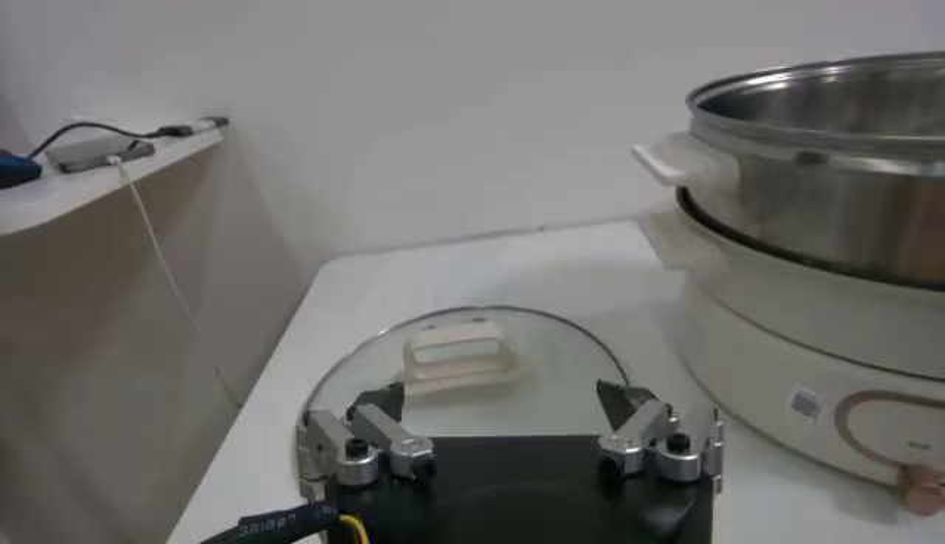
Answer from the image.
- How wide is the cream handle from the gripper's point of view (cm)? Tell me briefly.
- Around 5.4 cm across.
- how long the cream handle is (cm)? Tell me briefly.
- Probably 9.2 cm.
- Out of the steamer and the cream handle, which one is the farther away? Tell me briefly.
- The cream handle sits farther back.
